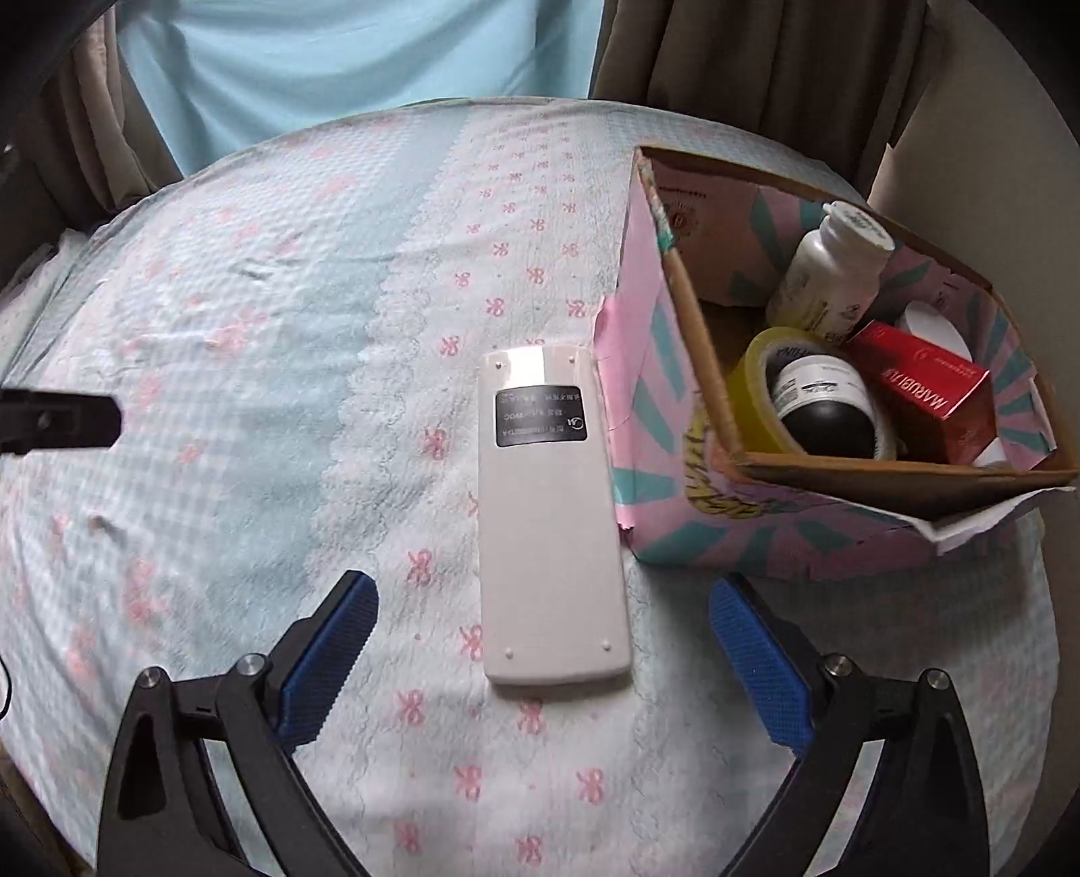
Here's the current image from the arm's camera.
- Distance (the white air-conditioner remote at (553, 589), the yellow tape roll at (774, 348)): 15 centimeters.
- width across the white air-conditioner remote: 6 centimeters.
- estimated depth of the small white jar: 15 centimeters.
